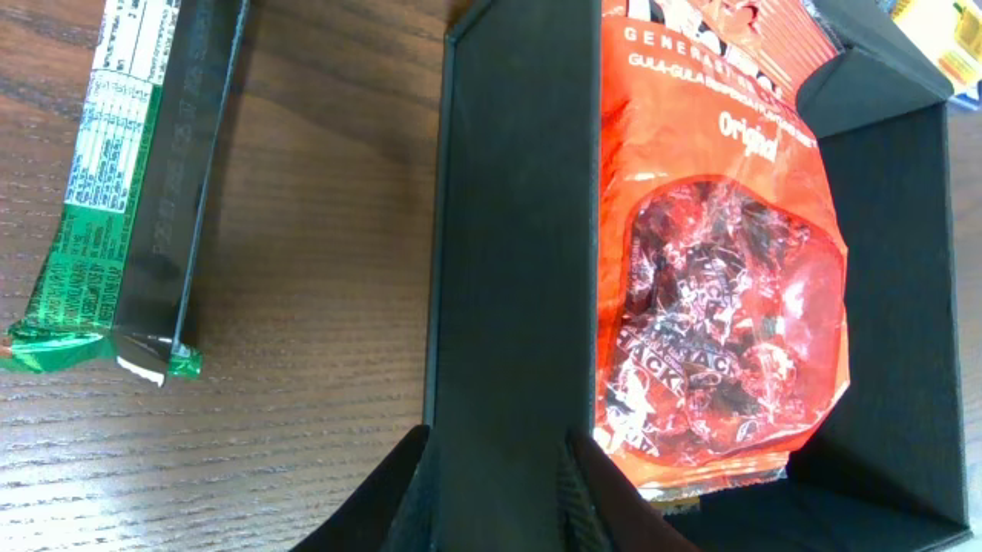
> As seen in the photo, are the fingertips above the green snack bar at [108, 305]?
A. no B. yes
A
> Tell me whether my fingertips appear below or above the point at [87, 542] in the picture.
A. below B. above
B
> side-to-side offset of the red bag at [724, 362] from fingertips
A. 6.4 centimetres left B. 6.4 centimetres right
B
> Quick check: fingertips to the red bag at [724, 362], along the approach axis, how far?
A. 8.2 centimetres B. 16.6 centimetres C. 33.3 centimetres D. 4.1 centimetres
D
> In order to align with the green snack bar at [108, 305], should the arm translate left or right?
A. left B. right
A
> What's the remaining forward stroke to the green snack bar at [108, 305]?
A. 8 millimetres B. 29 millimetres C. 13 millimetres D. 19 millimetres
B
